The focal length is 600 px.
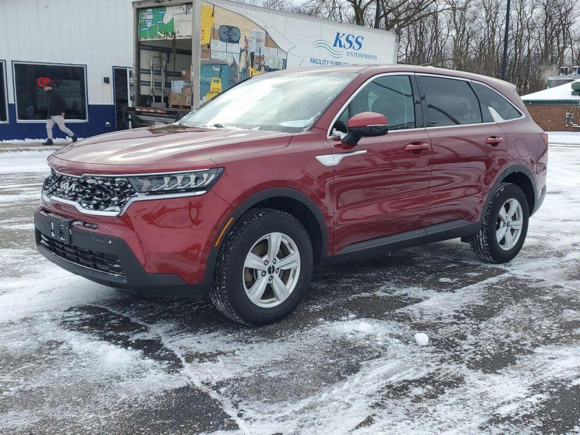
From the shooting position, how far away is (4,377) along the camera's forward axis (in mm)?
3219

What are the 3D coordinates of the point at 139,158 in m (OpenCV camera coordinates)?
(-0.88, -0.35, 3.54)

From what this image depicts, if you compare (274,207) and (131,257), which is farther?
(274,207)

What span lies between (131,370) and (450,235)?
300cm

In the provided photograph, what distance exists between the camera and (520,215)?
582cm

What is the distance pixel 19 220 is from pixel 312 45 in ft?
32.1

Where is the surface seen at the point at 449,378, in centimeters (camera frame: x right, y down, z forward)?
(88, 88, 331)

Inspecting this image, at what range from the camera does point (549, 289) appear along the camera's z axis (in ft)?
16.2

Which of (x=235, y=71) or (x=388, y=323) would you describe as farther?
(x=235, y=71)

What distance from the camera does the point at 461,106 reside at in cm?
534

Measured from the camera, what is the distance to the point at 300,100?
15.0 feet

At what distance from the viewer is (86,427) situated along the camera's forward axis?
2.76 meters

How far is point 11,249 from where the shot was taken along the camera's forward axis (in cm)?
585

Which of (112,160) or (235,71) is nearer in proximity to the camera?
(112,160)

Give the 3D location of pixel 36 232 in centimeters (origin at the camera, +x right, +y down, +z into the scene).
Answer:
(-176, 10, 418)

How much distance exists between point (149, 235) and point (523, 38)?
58.9m

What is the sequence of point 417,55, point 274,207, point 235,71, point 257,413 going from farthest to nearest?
point 417,55
point 235,71
point 274,207
point 257,413

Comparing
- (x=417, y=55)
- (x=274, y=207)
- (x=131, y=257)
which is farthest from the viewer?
(x=417, y=55)

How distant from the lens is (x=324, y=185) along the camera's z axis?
4.11m

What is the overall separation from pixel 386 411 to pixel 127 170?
6.31 ft

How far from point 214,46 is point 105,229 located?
9.89 metres

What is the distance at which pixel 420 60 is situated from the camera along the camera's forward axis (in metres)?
50.8

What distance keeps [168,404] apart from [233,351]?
69 centimetres
